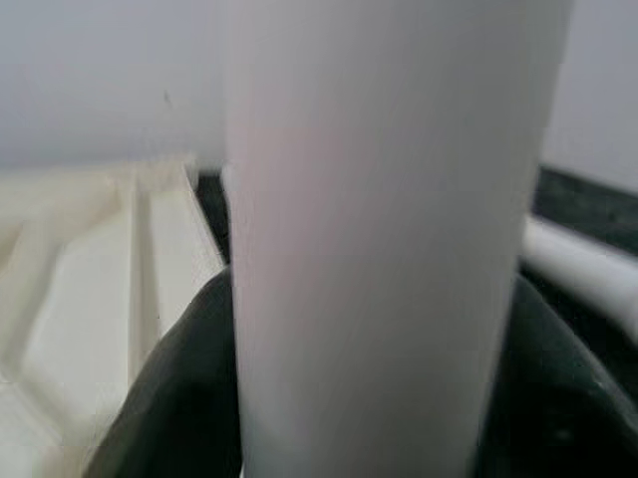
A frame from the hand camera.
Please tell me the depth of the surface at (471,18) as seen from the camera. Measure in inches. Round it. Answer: 2 in
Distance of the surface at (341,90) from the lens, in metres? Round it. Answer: 0.05 m
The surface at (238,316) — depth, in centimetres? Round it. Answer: 6 cm
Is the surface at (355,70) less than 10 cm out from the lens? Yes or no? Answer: yes
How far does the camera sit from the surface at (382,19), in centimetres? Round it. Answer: 5 cm
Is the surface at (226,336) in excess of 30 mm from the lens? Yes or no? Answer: yes
